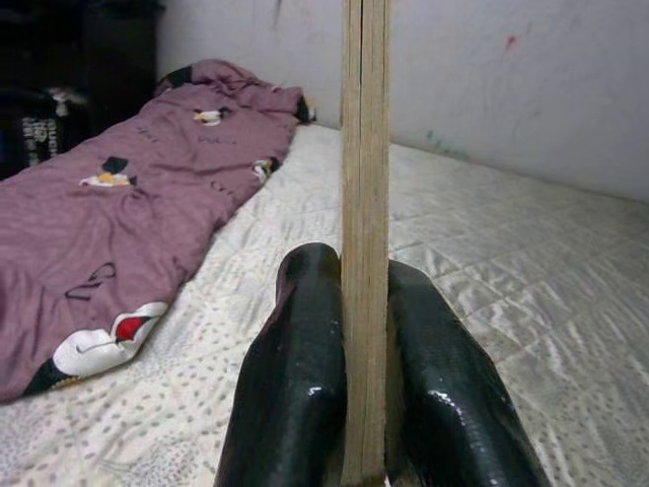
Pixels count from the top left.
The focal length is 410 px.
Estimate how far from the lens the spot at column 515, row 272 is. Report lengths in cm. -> 81.4
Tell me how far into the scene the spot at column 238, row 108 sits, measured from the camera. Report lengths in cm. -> 122.6
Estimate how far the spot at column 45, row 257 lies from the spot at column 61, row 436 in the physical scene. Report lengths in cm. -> 27.8
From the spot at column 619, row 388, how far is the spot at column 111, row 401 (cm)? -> 66.6
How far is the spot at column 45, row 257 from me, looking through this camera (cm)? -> 56.4
